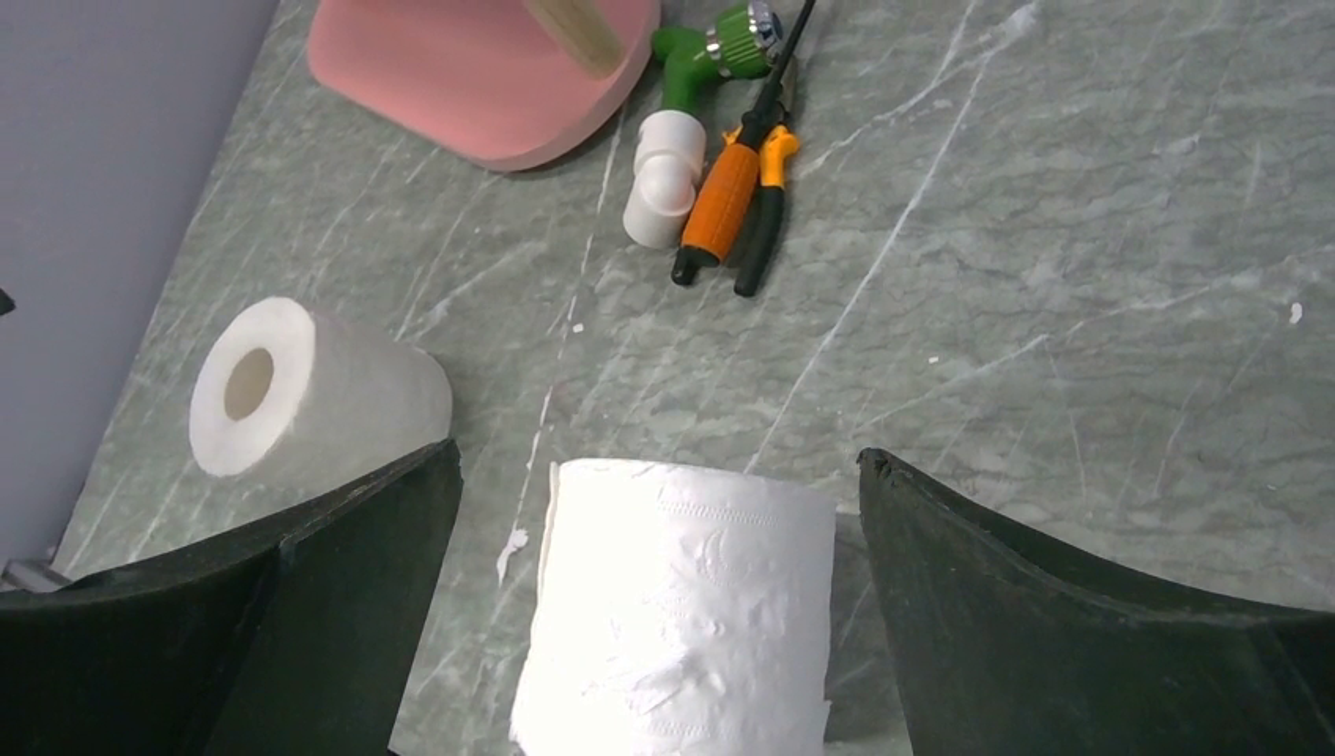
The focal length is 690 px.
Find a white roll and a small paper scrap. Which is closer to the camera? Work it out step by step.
White roll: at (679, 646), depth ~ 21.4 cm
Small paper scrap: at (517, 542), depth ~ 38.3 cm
Comparison: 21.4 < 38.3
Closer to the camera: white roll
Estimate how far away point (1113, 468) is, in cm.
26.6
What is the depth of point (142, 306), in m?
0.699
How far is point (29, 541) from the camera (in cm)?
63.4
